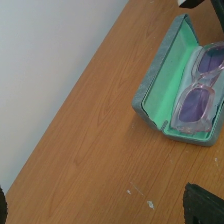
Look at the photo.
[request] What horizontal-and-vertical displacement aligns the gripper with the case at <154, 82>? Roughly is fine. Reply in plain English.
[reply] Getting the TCP in line with the case at <154, 82> takes 8cm right and 1cm up.
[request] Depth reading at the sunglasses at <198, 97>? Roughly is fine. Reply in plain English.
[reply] The camera is separated from the sunglasses at <198, 97> by 26cm.
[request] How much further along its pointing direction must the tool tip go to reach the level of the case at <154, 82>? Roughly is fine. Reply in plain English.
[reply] Measured along the approach axis, the fingertips are short of the case at <154, 82> by 19cm.
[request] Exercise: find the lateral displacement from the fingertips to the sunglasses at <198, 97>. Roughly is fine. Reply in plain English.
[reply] Lining my fingers up with the sunglasses at <198, 97> takes a sideways move of 14cm right.
